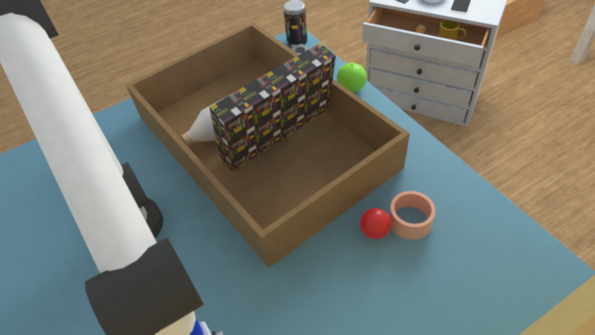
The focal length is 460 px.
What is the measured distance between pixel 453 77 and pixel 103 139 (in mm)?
1765

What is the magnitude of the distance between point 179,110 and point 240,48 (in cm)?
25.1

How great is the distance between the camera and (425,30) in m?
2.130

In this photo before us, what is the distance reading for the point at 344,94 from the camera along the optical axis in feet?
3.631

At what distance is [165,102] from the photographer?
127.7 centimetres

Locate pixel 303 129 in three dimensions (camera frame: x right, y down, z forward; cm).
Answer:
(1.5, -9.7, 119.7)

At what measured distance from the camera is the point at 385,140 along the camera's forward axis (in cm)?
107.3

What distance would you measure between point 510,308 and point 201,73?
3.144 feet

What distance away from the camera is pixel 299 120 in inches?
43.87

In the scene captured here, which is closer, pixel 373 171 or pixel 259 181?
pixel 373 171

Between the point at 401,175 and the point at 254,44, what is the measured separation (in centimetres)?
60.0

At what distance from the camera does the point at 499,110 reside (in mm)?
2442

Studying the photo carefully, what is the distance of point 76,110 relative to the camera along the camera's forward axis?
632 millimetres

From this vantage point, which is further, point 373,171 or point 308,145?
point 308,145

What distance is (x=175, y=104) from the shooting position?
4.260 feet

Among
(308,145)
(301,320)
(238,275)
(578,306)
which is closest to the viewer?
(578,306)

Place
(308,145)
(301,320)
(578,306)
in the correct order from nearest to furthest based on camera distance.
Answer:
(578,306)
(301,320)
(308,145)

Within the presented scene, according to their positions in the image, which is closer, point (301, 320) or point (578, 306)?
point (578, 306)

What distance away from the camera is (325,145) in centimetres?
115.5

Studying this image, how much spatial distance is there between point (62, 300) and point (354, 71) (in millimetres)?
867

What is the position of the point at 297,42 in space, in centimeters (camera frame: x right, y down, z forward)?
(-0.1, -38.3, 141.0)

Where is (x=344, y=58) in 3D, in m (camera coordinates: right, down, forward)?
(0.290, -0.662, 2.815)

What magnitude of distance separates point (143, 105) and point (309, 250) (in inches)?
21.45
